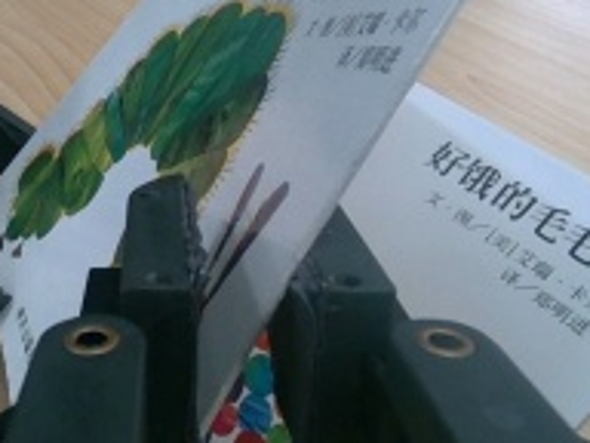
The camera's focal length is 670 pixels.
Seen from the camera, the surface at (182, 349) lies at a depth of 7.7 cm.
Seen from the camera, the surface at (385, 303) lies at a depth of 7.9 cm.
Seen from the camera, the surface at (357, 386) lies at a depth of 8.0 cm.
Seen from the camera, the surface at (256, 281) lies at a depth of 8.9 cm.
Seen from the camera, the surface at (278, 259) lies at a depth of 8.7 cm.
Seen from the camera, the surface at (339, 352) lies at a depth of 7.9 cm.
